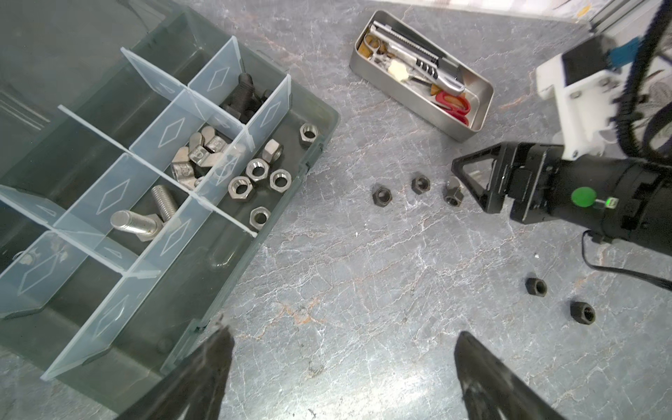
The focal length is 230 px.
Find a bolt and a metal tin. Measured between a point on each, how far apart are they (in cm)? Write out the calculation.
Bolt: pixel (166, 204), depth ≈ 22.9 cm
Metal tin: pixel (479, 89), depth ≈ 35.1 cm
Offset in the image plane ≈ 41.0 cm
Depth offset = 35.1 − 22.9 = 12.2 cm
Straight-line distance = √(offset in the image plane² + depth offset²) = √(41.0² + 12.2²) = 42.8 cm
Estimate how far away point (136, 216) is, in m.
0.20
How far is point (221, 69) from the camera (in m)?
0.24
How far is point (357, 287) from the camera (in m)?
0.27
